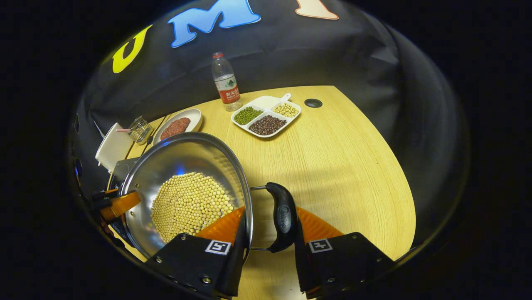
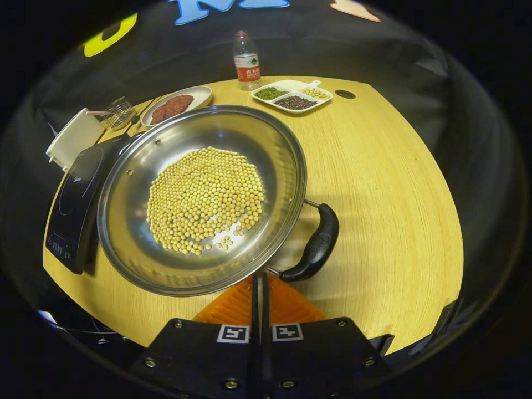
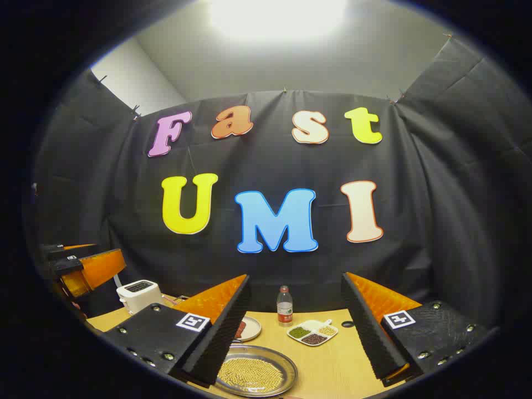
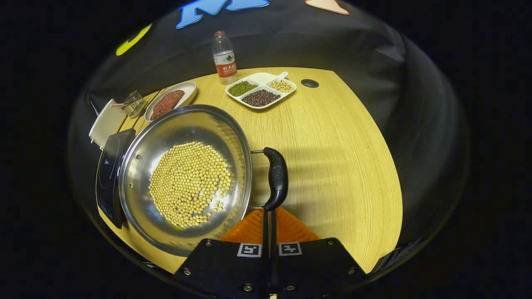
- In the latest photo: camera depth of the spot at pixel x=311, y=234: 8.1 centimetres
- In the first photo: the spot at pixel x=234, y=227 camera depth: 9.3 centimetres
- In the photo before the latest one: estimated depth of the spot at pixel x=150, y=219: 80.0 centimetres
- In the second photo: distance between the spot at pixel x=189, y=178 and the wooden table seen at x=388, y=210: 28.7 centimetres
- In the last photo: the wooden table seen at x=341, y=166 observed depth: 20.5 centimetres
